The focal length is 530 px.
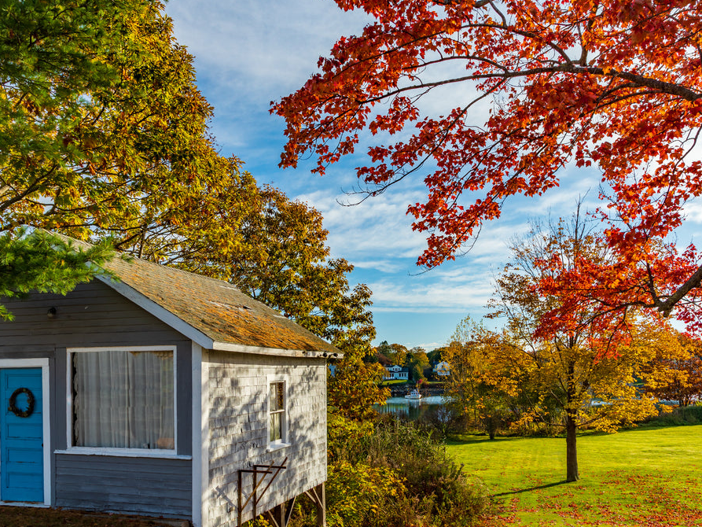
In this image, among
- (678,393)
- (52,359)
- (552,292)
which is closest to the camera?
(52,359)

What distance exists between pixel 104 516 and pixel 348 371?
13687mm

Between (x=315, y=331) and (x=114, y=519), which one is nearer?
(x=114, y=519)

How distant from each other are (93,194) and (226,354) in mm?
4587

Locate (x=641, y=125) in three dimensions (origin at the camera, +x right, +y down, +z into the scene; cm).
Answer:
(441, -210, 801)

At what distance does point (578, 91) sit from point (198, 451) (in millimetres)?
7649

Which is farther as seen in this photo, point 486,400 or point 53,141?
point 486,400

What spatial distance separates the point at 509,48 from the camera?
307 inches

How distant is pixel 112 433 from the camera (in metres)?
9.37

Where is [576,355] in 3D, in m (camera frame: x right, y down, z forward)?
(8.37, 3.43, 19.44)

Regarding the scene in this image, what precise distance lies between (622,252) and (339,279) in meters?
14.5

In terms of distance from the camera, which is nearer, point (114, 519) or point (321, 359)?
point (114, 519)

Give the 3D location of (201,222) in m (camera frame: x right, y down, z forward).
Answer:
(-4.92, -1.35, 17.59)

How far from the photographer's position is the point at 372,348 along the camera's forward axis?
23.0 meters

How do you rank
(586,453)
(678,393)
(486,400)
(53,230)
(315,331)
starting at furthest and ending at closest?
(678,393) → (486,400) → (586,453) → (315,331) → (53,230)

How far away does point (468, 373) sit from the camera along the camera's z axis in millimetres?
35616

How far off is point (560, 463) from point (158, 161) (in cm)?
2171

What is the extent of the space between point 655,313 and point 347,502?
33.3 ft

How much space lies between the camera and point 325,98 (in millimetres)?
7296

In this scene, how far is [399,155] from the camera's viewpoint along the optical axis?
7.78m

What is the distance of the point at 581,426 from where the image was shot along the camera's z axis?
20206 mm

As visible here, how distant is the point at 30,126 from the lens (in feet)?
30.2

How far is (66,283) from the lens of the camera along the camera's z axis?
7338mm
